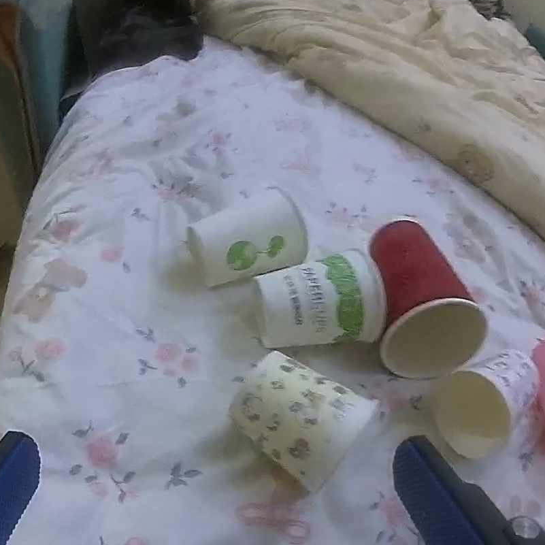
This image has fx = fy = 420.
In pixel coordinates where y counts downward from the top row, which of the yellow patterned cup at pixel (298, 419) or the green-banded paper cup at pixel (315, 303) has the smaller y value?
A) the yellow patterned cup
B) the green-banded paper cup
B)
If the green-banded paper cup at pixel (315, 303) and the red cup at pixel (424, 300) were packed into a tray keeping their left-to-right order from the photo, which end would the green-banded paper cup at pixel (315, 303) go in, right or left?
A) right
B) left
B)
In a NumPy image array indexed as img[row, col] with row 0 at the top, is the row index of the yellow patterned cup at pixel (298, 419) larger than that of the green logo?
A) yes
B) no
A)
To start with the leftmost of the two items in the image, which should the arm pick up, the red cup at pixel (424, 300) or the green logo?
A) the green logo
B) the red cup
A)
